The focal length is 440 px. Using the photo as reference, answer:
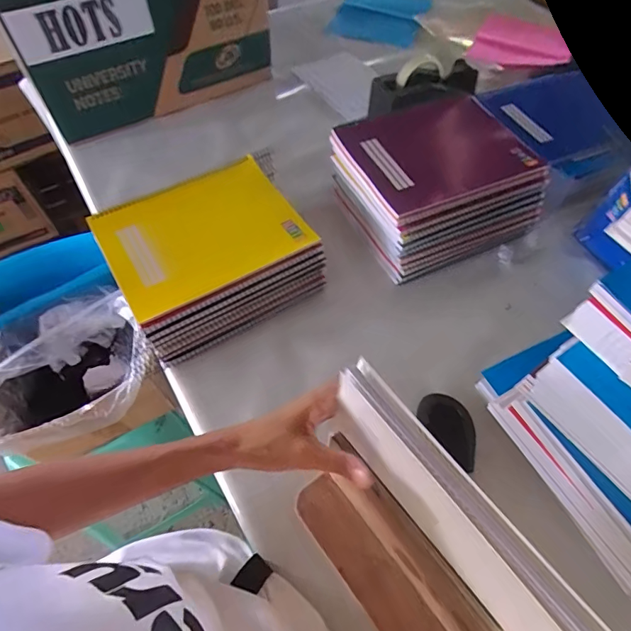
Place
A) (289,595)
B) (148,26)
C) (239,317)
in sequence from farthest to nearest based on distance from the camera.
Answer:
(148,26) → (239,317) → (289,595)

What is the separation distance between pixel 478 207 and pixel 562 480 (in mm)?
347

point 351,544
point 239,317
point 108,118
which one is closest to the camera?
point 351,544

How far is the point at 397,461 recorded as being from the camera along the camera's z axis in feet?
1.157

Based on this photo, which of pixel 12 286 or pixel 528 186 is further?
pixel 12 286

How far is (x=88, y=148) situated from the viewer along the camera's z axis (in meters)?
0.774

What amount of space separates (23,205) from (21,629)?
151.6 cm

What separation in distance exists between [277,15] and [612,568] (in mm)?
1090

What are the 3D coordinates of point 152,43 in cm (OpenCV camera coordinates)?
(-26.7, -44.6, 72.3)

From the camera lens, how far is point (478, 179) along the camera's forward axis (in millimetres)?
610

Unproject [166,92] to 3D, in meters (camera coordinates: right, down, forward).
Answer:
(-0.261, -0.390, 0.770)

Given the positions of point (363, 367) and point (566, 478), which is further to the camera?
point (566, 478)

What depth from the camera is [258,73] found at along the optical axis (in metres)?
0.836

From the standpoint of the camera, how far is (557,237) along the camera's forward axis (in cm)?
67.4

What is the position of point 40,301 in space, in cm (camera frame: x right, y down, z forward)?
(-43.4, -2.2, 69.4)

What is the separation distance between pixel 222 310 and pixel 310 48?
2.604 feet

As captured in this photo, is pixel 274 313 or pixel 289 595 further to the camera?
pixel 274 313

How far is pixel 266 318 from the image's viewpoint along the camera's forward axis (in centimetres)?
60.7

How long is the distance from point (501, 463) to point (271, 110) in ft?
2.360

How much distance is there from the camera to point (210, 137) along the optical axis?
0.849m

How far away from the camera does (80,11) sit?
60.8cm

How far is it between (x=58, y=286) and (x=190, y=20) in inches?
19.17

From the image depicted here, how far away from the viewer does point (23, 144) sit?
1.249 m
